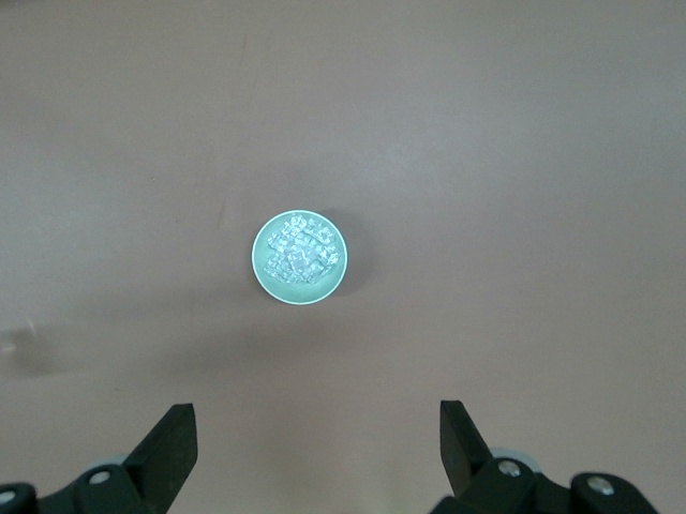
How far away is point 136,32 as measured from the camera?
1.958 feet

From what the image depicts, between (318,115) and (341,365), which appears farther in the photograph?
(341,365)

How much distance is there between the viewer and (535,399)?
2.151 feet

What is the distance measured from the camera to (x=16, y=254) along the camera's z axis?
2.098 ft

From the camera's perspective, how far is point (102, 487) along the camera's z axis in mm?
99

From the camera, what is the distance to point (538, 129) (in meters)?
0.604

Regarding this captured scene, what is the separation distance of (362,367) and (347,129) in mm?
366

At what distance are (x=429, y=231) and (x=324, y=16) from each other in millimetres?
346

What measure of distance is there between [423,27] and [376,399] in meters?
0.565

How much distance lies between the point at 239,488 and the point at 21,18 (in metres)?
0.791

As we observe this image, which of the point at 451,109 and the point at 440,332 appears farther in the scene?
the point at 440,332

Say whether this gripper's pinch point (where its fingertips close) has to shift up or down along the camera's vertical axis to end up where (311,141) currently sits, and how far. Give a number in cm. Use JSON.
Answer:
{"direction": "up", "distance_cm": 23.3}

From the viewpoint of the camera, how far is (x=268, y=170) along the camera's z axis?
61.9 centimetres

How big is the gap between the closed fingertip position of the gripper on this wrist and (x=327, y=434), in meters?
0.553

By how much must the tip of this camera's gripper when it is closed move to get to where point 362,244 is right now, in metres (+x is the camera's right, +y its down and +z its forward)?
(0.037, -0.081, 0.464)

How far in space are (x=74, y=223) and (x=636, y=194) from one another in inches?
33.56

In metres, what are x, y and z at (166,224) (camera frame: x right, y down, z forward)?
(-0.273, -0.053, 0.632)

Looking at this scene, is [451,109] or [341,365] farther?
[341,365]

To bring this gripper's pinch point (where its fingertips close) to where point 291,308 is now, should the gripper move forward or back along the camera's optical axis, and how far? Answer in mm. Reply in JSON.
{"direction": "forward", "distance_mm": 480}

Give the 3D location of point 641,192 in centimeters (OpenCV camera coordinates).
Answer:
(44.2, -9.9, 61.3)

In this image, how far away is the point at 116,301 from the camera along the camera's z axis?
64.8 centimetres

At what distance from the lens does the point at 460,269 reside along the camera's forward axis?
2.068 ft

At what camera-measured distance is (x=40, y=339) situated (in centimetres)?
65.7

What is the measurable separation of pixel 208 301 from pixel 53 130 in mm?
345

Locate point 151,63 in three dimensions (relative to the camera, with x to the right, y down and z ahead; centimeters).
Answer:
(-28.4, -28.6, 60.2)
